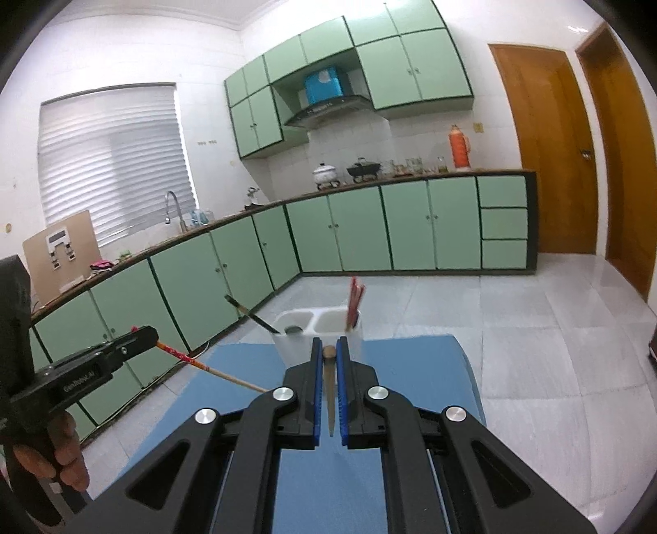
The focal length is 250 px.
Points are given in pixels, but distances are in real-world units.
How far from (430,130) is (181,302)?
8.025 feet

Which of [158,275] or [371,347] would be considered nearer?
[371,347]

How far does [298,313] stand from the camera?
46.3 cm

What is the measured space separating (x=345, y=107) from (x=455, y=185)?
1150 millimetres

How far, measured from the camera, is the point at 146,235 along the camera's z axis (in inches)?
63.96

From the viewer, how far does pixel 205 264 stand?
159.3 cm

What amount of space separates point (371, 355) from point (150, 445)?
49.1 centimetres

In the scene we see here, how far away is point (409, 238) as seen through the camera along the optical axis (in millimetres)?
1886

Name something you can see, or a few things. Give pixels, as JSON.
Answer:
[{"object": "plain chopstick", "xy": [329, 369]}]

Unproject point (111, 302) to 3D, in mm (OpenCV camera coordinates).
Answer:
(-1216, 128, 1022)

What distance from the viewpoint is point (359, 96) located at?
1.626m

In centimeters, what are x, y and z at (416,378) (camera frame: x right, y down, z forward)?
(15.3, 17.2, 39.5)

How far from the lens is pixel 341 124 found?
7.307 ft

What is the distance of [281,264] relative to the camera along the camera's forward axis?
2.300 meters

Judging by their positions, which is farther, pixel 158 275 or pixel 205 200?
pixel 205 200

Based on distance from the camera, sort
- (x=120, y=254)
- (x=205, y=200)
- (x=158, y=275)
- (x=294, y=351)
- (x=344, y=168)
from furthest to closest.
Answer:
(x=344, y=168)
(x=205, y=200)
(x=120, y=254)
(x=158, y=275)
(x=294, y=351)

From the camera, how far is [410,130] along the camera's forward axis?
6.434ft

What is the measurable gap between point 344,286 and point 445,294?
0.848 m
